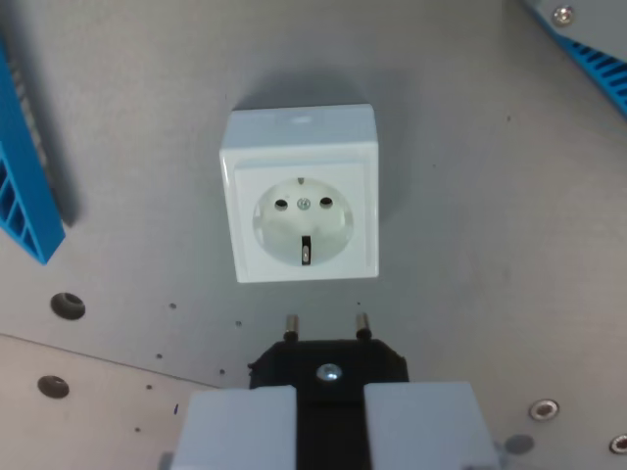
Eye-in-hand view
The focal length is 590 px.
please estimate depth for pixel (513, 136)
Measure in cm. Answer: 26.9
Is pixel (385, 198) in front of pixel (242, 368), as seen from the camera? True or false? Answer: true
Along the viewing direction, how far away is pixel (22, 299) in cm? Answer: 31.6
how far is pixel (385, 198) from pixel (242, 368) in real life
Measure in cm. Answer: 13.1
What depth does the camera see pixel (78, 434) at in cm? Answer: 36.5
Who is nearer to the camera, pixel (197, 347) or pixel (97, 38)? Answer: pixel (97, 38)
